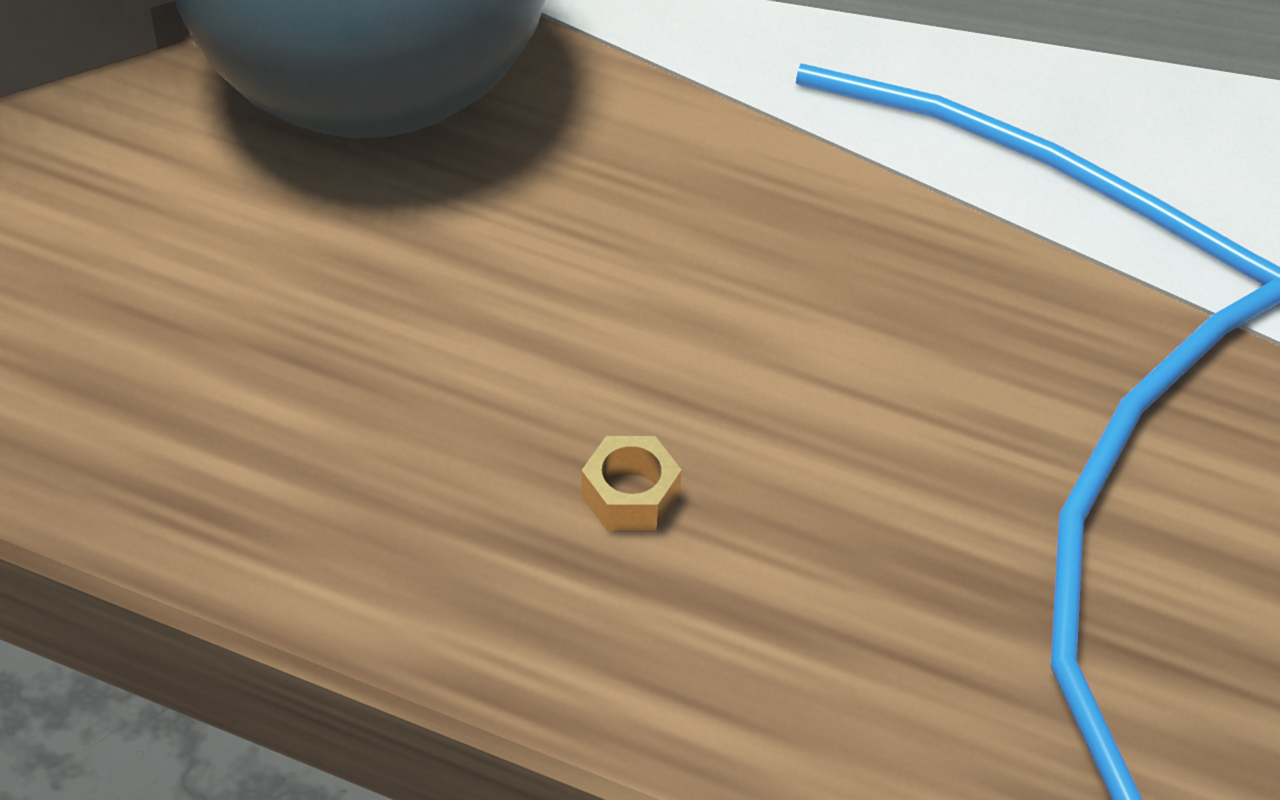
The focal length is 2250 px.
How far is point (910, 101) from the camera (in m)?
0.390
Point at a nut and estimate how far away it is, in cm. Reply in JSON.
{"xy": [637, 462], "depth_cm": 33.9}
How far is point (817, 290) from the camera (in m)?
0.367
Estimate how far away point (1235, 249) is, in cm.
36.9
